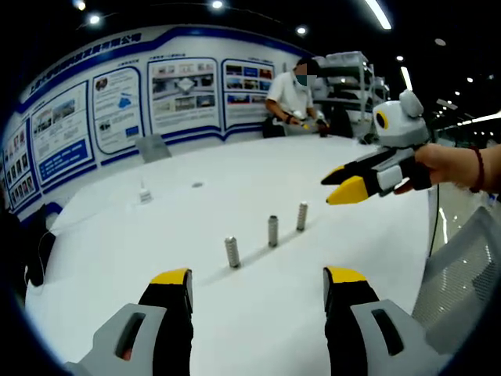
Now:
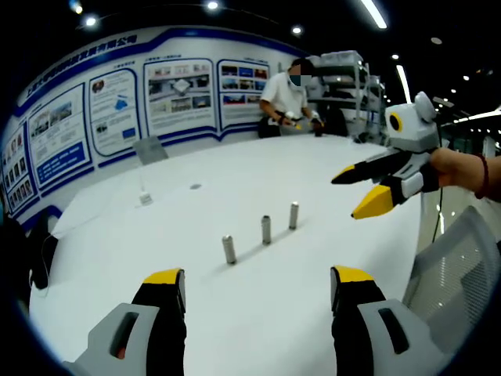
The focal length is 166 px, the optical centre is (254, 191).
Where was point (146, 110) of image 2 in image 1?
[150, 109]
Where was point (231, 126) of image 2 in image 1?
[235, 126]
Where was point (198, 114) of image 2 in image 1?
[202, 113]
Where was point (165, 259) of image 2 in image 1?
[164, 260]
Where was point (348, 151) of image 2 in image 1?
[352, 152]
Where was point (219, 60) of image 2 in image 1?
[224, 60]
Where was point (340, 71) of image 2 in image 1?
[344, 72]
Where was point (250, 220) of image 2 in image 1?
[254, 221]
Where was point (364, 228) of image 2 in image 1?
[373, 230]
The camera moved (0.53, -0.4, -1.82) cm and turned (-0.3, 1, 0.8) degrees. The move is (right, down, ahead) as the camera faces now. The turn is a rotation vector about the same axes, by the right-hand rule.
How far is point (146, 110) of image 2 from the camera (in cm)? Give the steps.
Match in image 1: (150, 109)
Lens distortion: too large to triangulate
Estimated depth ≈ 154.6 cm
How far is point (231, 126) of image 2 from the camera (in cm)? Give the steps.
Match in image 1: (235, 126)
Lens distortion: small
Without the rotation = (235, 126) rotated by (0.3, -1, -0.8) degrees = (231, 125)
Parallax in y = 125 − 126 = -1 px, too small to triangulate
Estimated depth ≈ 235.1 cm
